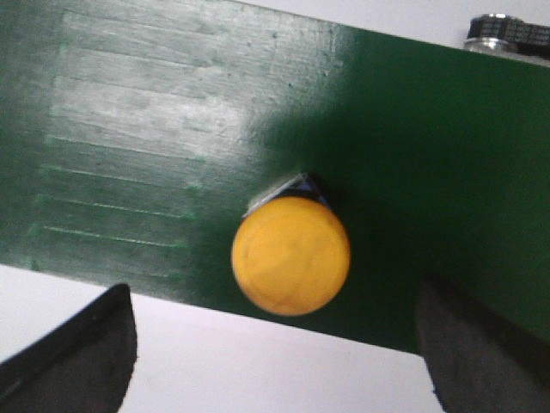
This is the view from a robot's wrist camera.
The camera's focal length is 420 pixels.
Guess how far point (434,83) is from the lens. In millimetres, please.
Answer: 199
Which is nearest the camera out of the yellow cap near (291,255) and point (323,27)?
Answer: yellow cap near (291,255)
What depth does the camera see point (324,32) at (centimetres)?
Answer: 19.7
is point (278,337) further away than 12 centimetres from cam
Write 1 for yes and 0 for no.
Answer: 1
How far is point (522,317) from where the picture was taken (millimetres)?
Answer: 212
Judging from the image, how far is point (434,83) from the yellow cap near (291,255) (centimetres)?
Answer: 12.0
